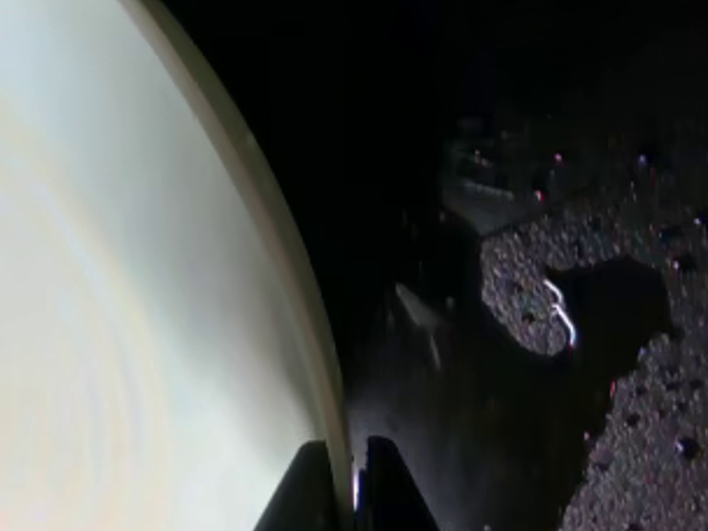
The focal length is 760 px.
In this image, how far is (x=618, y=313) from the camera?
0.451ft

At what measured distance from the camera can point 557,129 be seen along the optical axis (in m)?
0.13

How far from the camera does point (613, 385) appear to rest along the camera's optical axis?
14.2cm

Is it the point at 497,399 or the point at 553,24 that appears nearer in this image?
the point at 553,24

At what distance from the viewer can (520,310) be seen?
0.14m

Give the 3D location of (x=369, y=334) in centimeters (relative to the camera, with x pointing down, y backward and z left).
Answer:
(1.3, -14.3, -0.3)

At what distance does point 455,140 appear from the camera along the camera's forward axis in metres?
0.13

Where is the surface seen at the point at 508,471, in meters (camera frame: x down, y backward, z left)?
(0.040, -0.151, -0.030)

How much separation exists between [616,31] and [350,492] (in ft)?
0.27

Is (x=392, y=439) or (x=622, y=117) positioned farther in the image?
(x=392, y=439)

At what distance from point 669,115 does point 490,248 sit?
37 millimetres

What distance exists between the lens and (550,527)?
6.06 inches

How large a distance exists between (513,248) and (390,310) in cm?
2.5

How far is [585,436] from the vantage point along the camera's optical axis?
0.480 feet

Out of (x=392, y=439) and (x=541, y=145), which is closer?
(x=541, y=145)

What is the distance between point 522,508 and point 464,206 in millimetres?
64

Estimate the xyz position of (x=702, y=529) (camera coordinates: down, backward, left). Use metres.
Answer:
(0.051, -0.150, -0.068)

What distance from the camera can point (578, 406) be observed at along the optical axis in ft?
0.47

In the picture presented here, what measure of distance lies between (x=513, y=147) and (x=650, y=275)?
3.4 cm

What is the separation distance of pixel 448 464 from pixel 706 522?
0.05 m

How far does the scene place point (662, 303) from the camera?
0.14 meters
